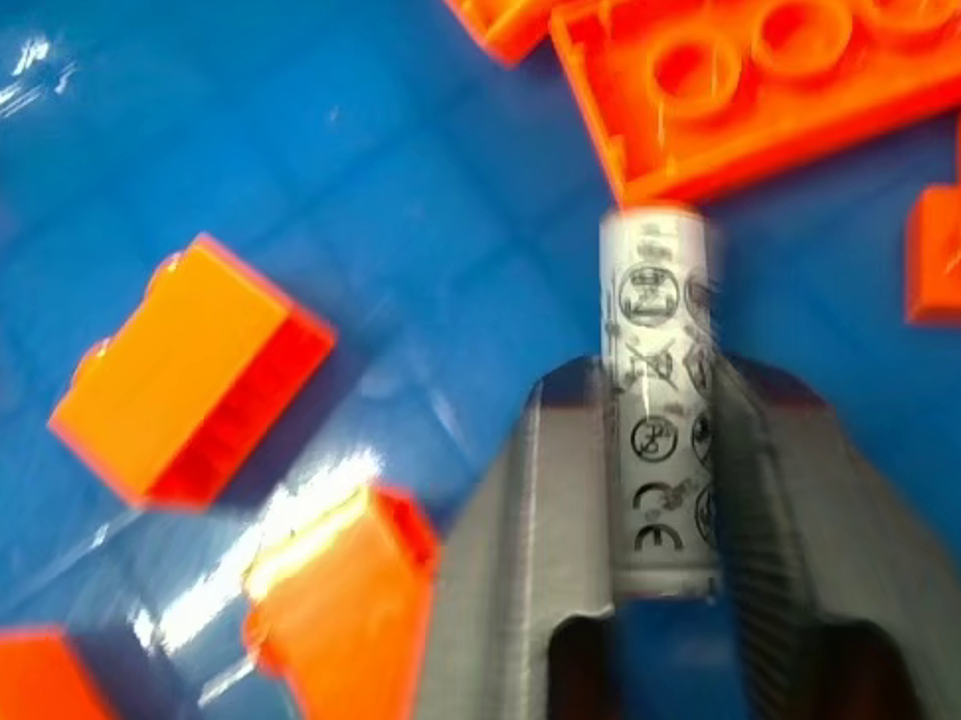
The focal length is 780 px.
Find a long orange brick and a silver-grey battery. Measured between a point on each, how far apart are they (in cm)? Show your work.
Long orange brick: pixel (819, 38), depth ≈ 10.5 cm
Silver-grey battery: pixel (655, 386), depth ≈ 9.1 cm
Gap across the image ≈ 5.2 cm
Depth gap = 10.5 - 9.1 = 1.4 cm
Distance = sqrt(gap across the image^2 + depth gap^2) = sqrt(5.2^2 + 1.4^2) = 5.4 cm
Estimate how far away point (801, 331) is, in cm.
10.6
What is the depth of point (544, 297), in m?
0.114
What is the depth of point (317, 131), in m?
0.129
